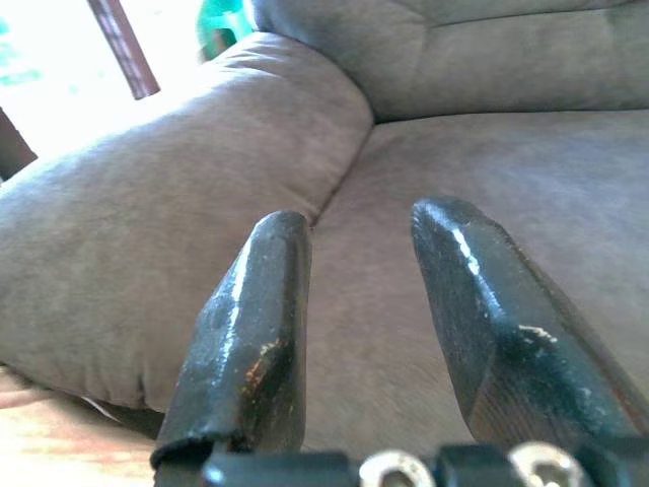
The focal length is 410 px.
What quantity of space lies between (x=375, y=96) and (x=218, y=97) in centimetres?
25.6

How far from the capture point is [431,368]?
0.30 meters

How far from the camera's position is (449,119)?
577mm

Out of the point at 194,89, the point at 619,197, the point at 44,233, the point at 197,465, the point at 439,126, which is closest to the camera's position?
the point at 197,465

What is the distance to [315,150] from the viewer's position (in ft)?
1.59

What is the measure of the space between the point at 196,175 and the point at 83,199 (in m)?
0.09

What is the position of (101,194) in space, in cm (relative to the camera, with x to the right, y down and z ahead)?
(-18.0, -3.3, 33.0)

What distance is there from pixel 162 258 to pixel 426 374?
21.7 centimetres

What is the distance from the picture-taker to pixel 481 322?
2.47 inches

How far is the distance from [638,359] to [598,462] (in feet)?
0.92

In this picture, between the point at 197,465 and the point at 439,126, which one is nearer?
the point at 197,465

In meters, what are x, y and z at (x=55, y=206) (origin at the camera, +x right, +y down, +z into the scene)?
(-0.210, -0.022, 0.317)

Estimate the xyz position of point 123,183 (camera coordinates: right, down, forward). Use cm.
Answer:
(-16.8, -4.3, 34.1)

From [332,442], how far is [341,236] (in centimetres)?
19.2

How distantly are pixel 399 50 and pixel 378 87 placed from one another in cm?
5.8

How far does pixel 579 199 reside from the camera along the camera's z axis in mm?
373

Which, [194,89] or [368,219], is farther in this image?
[194,89]

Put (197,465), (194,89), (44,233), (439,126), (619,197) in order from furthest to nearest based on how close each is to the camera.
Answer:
1. (439,126)
2. (194,89)
3. (619,197)
4. (44,233)
5. (197,465)

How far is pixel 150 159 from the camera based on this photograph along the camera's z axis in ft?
1.20

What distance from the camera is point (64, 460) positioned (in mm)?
287

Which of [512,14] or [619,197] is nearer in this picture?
[619,197]

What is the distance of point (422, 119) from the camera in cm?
60.0

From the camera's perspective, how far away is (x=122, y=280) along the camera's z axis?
0.950 ft
